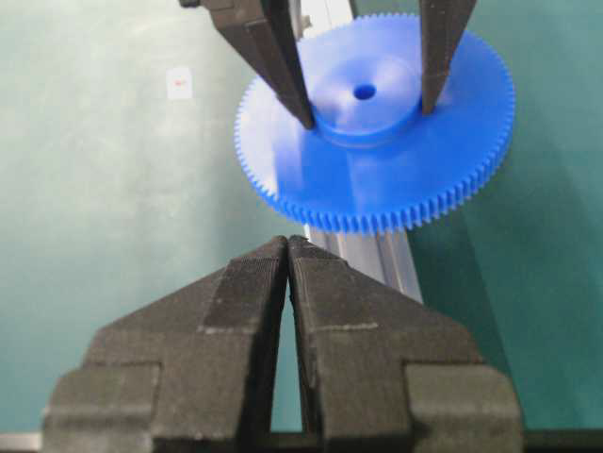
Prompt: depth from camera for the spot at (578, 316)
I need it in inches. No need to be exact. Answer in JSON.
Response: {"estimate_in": 14}

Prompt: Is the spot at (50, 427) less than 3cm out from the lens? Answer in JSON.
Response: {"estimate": false}

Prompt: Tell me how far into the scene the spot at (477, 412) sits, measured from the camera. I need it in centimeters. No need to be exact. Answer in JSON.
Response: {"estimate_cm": 7}

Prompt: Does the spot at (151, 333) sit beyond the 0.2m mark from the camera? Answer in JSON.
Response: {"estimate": false}

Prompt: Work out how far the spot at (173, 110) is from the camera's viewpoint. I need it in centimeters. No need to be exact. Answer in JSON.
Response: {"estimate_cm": 47}

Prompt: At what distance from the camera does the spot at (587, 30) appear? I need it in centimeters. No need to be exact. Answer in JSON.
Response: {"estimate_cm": 47}

